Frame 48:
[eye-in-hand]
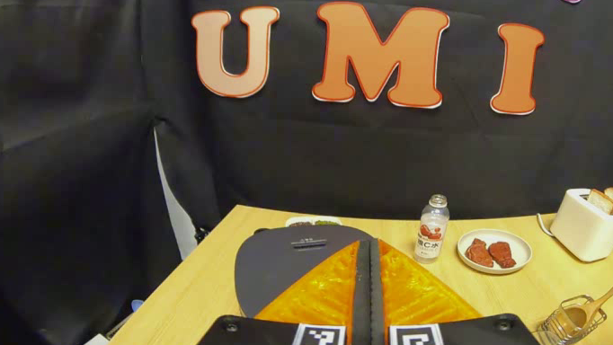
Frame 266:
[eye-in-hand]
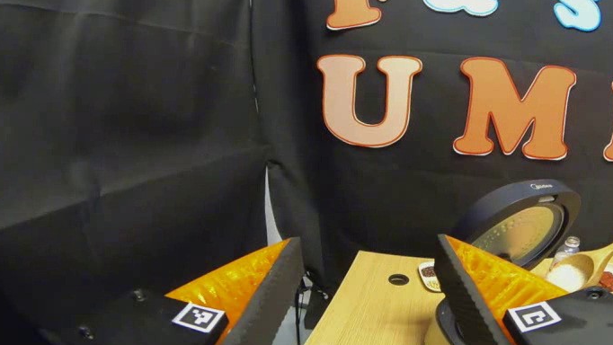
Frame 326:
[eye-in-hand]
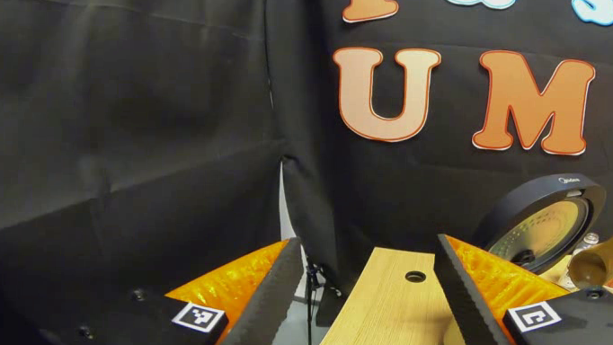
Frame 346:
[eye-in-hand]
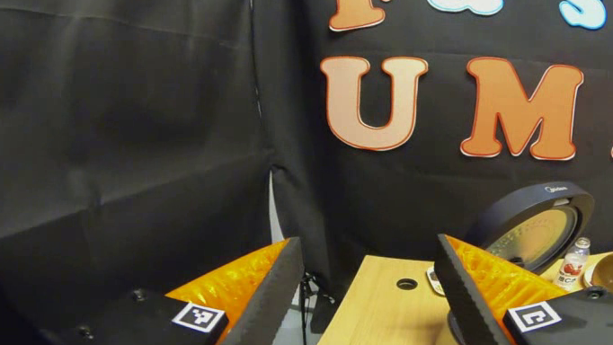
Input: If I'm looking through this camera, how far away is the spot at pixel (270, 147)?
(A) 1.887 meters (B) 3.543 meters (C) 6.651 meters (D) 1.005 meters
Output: (D)
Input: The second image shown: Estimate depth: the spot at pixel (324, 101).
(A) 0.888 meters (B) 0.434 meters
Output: (A)
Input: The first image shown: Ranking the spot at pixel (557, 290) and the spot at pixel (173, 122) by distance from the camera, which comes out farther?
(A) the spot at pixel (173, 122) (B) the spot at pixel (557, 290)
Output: (A)
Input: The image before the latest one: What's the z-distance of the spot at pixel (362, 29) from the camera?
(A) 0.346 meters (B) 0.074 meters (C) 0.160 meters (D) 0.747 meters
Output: (D)
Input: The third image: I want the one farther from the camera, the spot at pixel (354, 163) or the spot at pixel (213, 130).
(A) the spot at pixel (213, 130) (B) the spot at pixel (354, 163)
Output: (B)
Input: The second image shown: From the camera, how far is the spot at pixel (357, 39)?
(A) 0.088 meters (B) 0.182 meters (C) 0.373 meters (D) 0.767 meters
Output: (D)
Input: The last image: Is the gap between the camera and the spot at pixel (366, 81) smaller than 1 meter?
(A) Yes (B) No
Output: (A)
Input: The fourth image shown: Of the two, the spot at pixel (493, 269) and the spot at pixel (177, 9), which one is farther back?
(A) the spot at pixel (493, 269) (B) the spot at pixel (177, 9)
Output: (B)
